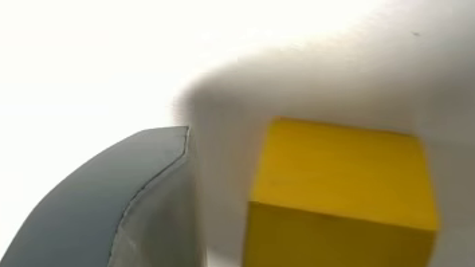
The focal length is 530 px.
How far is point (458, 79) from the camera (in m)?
0.127
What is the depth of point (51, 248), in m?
0.084
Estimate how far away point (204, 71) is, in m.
0.142
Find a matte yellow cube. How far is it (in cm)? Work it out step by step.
Position in the image: (342, 205)
Edge pixels: (249, 215), (431, 250)
Size in the image = sqrt((431 - 249)^2 + (250 - 215)^2) = 185 px
Physical size ≈ 3.9 cm
Depth = focal length * physical size / size in the image = 530 * 3.9 / 185 = 11.2 cm
